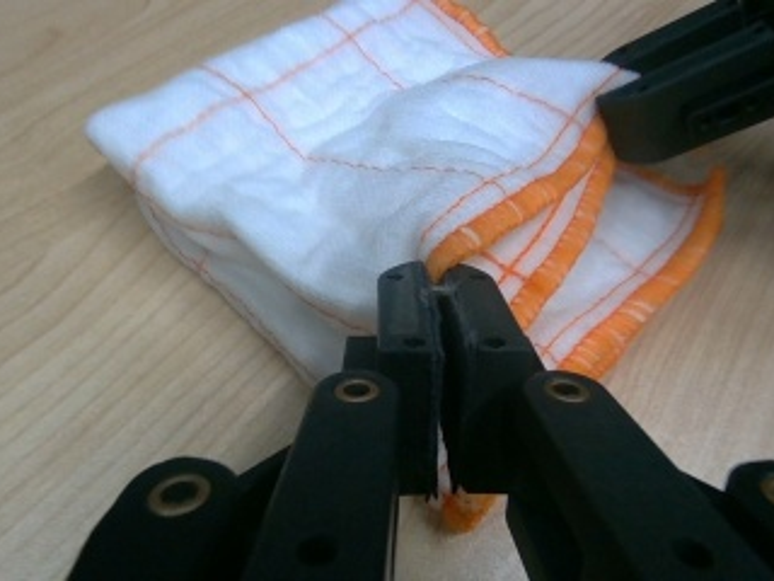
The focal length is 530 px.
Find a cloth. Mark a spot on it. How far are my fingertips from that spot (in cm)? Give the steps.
Where the fingertips would meet: pixel (427, 325), depth ≈ 11.4 cm
Cloth: pixel (366, 146), depth ≈ 13.4 cm
Ahead = object depth - fingertip depth = 13.4 - 11.4 = 2.0 cm
Right of the fingertips ≈ -1.4 cm
Down from the fingertips ≈ -4.4 cm
Distance = √(ahead² + right² + down²) = √(2.0² + (-1.4)² + (-4.4)²) = 5.0 cm
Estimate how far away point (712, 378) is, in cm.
14.0
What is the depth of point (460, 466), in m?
0.077
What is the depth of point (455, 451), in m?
0.078
